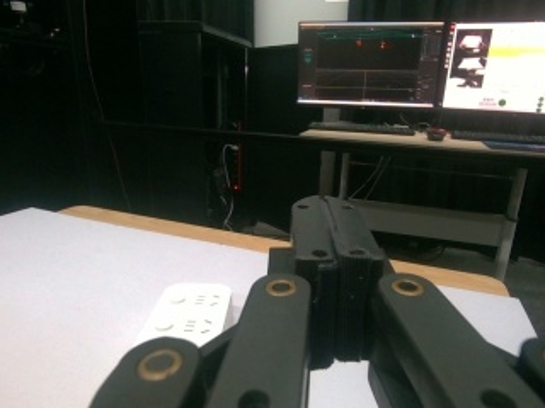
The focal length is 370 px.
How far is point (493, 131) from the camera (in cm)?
170.9
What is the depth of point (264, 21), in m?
2.38
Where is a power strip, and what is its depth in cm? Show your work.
Pixel: (191, 315)
Opposite edges: (150, 315), (230, 315)
Size in pixels = 230 − 150 = 80 px
Actual size ≈ 7.4 cm
Depth = focal length × actual size / size in pixels = 370 × 7.4 / 80 = 34.2 cm
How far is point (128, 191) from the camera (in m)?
1.74
